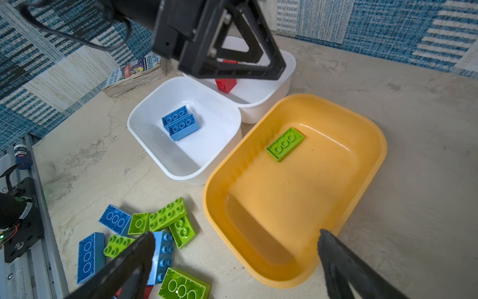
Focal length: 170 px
Considering only vertical motion in the image, which direction moves the gripper toward the blue brick at (92, 245)? Answer: Down
Imagine someone sliding the green brick at (281, 147) over to the white tub at (188, 159). Right or left, in the image? Answer: Left
When the yellow-orange plastic tub at (271, 202) is moved to the white tub at (188, 159), does it go right or left in the photo? Answer: Left
Which lateral side of the blue brick at (92, 245), as seen in the photo, are the fingertips on? Answer: Right
Image-space vertical direction of the blue brick at (92, 245) relative to the white tub at (188, 159): up or down? Answer: Down
Direction in the image for moving the yellow-orange plastic tub at (271, 202) to the green brick at (281, 147)? Answer up or down. Answer: Up
